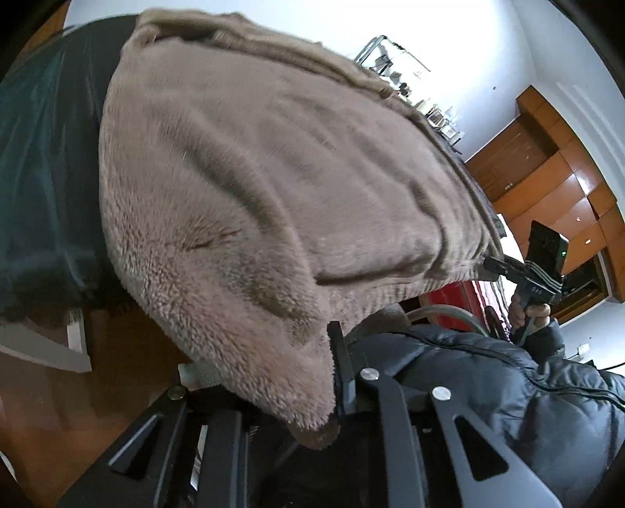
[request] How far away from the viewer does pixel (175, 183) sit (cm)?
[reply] 7.5 cm
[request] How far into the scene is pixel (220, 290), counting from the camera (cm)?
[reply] 7.3 cm
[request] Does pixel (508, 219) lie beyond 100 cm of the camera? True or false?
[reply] true
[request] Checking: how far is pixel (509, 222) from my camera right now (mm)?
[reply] 2233 mm
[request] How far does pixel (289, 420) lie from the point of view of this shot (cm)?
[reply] 6.1 cm
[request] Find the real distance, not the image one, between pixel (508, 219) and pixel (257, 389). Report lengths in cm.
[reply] 348.4 cm
